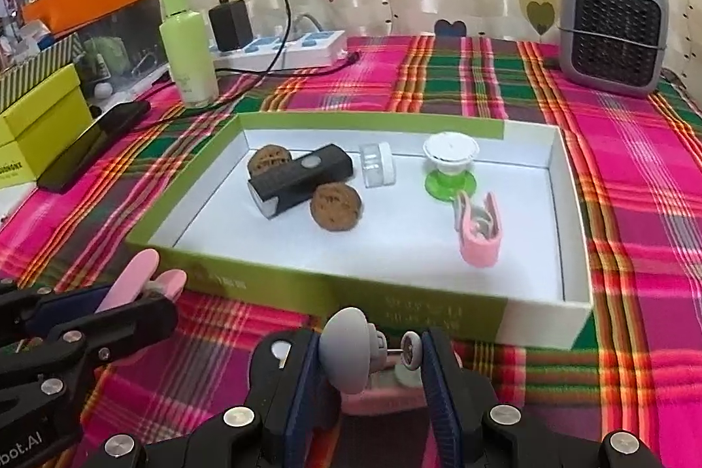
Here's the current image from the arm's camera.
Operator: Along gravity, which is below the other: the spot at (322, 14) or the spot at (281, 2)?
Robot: the spot at (322, 14)
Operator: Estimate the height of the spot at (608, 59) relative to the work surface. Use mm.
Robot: roughly 38 millimetres
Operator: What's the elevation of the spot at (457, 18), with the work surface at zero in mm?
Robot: roughly 21 millimetres
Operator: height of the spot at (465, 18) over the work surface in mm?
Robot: roughly 21 millimetres
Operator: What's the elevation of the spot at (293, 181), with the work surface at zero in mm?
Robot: roughly 23 millimetres
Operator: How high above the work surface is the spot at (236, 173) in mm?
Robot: roughly 0 millimetres
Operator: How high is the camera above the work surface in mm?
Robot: roughly 163 millimetres
